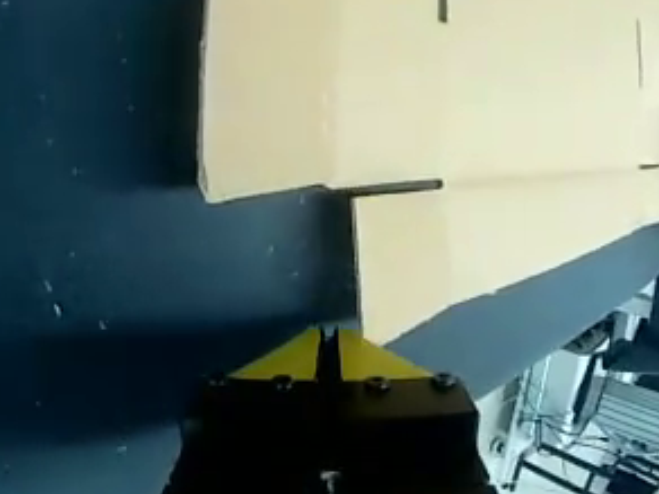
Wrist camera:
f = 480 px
Question: How far apart are point (111,265) and point (190,208) in real space, point to point? Answer in cm. Round it. Reply in plain English.
Answer: I get 2 cm.

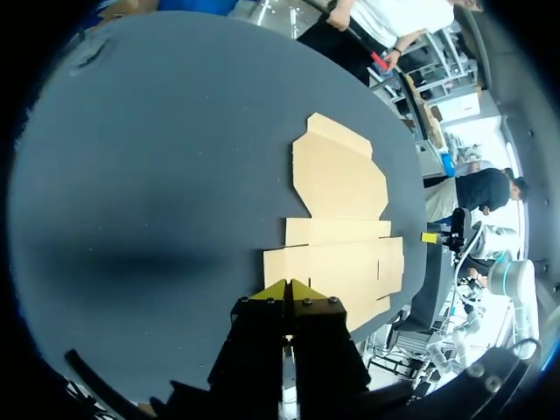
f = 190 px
Question: How far apart are point (197,339) and point (191,360) in real space, point to point? Answer in cm. Round it. Reply in plain English.
Answer: I get 4 cm.

